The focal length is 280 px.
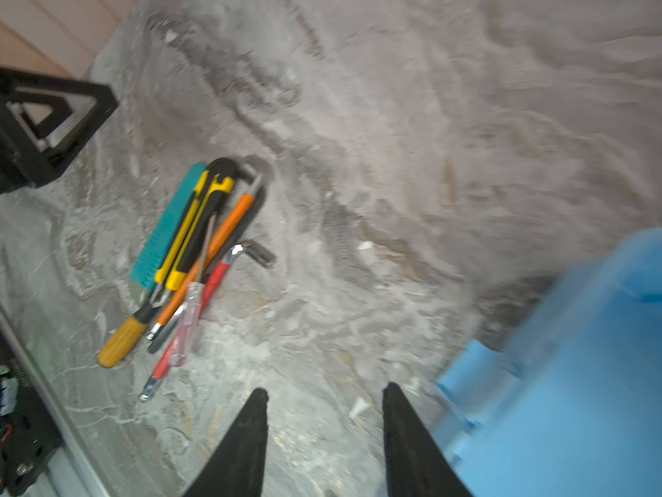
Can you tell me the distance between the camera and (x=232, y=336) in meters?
0.28

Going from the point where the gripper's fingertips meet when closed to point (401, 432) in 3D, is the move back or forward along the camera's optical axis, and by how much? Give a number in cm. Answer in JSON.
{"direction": "back", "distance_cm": 1.9}

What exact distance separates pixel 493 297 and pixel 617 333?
0.267 ft

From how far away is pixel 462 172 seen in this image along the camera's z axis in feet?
0.86

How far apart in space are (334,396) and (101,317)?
28.0cm

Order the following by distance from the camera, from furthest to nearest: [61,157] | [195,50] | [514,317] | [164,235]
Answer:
[195,50], [164,235], [514,317], [61,157]

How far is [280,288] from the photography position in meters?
0.28

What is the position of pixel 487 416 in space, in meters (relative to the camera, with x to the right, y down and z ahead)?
(0.087, 0.087, 0.160)

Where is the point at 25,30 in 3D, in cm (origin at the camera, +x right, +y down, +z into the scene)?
(-44.8, -30.1, 37.9)

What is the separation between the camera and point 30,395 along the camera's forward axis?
30.0cm

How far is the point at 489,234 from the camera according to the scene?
24.8cm

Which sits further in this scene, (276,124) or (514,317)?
(276,124)

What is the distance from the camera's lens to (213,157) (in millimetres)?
321

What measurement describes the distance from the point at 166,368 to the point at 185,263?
101 millimetres

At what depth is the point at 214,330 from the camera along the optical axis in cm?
28.2

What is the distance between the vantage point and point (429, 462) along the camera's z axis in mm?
65

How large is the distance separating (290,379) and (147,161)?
0.30 metres

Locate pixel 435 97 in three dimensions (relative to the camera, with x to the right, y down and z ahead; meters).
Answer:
(0.104, -0.142, 0.280)

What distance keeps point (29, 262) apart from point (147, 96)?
258 mm

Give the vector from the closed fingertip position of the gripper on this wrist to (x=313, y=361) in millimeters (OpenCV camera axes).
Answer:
(-12, 48, 161)

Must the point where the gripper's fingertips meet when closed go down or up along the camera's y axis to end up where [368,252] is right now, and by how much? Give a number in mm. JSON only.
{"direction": "up", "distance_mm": 45}

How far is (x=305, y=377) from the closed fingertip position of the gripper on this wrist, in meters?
0.17

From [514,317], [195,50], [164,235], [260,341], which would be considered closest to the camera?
[514,317]

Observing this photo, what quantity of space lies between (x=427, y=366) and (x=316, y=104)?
271mm

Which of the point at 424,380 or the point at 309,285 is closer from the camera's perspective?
the point at 424,380

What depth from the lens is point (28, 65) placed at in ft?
1.31
